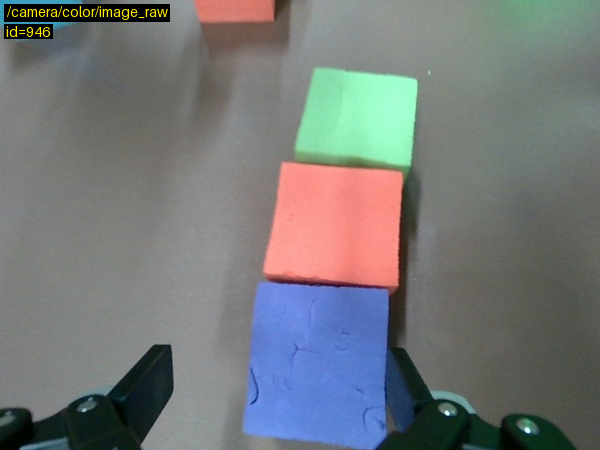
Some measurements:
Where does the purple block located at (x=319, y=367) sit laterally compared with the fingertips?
1.7 cm to the right
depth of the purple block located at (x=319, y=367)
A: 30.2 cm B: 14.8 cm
B
